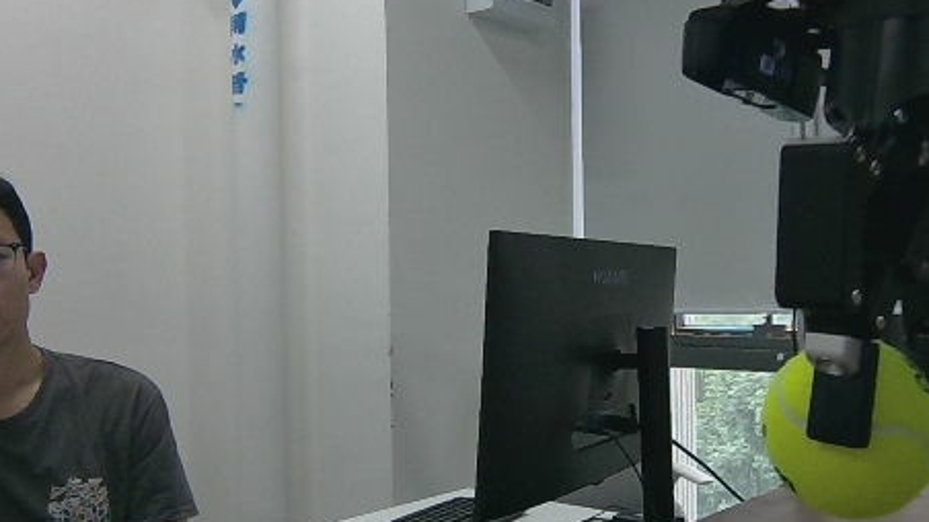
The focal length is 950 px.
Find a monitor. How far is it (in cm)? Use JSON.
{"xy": [580, 309], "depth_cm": 119.3}
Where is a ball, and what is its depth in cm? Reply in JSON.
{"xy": [856, 483], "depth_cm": 33.8}
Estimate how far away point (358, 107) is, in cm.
242.5
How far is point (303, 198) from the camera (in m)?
2.541
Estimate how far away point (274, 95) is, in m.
2.528
